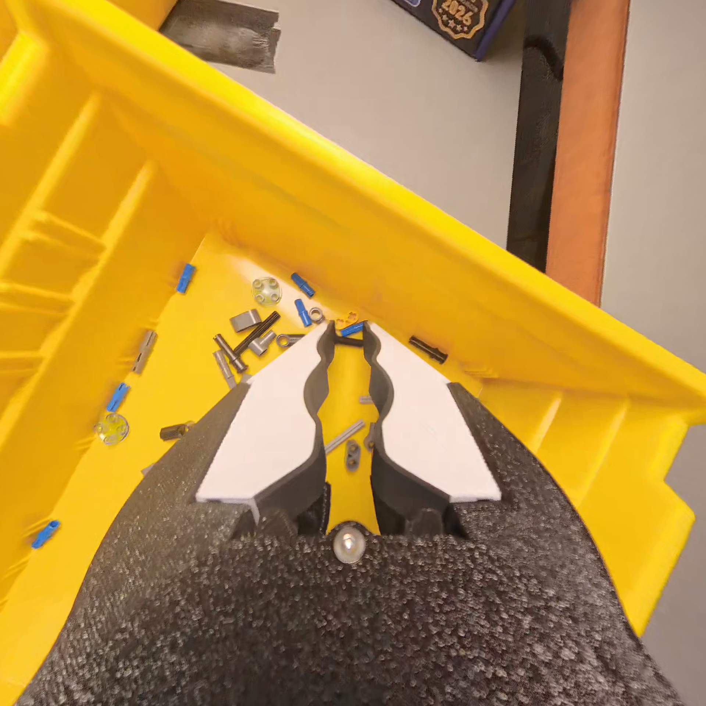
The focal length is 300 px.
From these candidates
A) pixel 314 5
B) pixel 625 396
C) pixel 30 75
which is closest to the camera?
pixel 30 75

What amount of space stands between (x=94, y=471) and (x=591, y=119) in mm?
295

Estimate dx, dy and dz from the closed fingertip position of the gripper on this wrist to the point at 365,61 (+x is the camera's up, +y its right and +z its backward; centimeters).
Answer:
(15.3, 0.7, -1.8)

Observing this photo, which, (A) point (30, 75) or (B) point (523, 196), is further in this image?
(B) point (523, 196)

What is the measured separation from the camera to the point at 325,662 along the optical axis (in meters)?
0.040

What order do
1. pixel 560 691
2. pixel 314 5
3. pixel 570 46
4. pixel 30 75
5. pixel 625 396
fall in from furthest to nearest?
1. pixel 314 5
2. pixel 570 46
3. pixel 625 396
4. pixel 30 75
5. pixel 560 691

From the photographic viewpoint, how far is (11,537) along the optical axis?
13.6cm

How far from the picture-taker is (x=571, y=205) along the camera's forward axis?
0.138 metres

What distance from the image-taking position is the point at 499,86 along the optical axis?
0.179m

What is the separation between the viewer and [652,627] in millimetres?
194

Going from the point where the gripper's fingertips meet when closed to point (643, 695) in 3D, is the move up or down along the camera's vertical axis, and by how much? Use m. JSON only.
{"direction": "down", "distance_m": 0.060}

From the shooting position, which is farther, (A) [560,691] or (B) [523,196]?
(B) [523,196]

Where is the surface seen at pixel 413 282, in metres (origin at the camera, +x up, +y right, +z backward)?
(0.025, 0.022, -0.106)

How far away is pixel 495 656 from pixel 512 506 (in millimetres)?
27

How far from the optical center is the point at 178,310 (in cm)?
16.0

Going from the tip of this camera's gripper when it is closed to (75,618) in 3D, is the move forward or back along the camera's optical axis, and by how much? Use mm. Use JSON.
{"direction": "back", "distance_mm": 106}

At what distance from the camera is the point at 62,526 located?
0.155 m

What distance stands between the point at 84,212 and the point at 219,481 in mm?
102

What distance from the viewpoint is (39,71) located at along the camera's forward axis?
0.237ft

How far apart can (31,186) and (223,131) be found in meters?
0.057

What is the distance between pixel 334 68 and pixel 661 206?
177 millimetres

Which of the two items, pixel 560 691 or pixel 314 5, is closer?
pixel 560 691

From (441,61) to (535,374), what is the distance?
0.189m

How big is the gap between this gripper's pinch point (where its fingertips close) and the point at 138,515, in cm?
11.3

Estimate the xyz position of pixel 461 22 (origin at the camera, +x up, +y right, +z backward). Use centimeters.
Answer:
(18.0, 5.9, -16.2)

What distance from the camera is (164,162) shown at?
11.2cm

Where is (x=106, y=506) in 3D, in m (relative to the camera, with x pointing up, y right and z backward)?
(-0.081, -0.130, -0.157)
